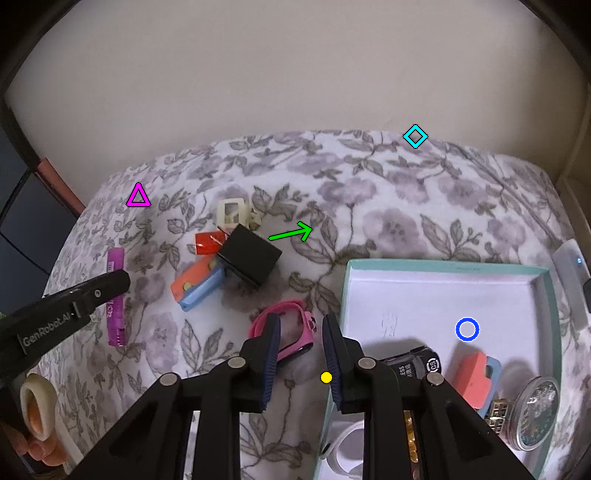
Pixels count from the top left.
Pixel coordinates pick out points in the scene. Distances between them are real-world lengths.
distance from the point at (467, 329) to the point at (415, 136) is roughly 29.8 centimeters
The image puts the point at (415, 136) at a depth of 29.2 centimeters.
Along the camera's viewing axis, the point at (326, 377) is 16.8 centimeters out.
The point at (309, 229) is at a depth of 24.4 centimeters.
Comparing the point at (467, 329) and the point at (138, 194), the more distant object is the point at (138, 194).
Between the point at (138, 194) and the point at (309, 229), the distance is 42.1 centimeters.
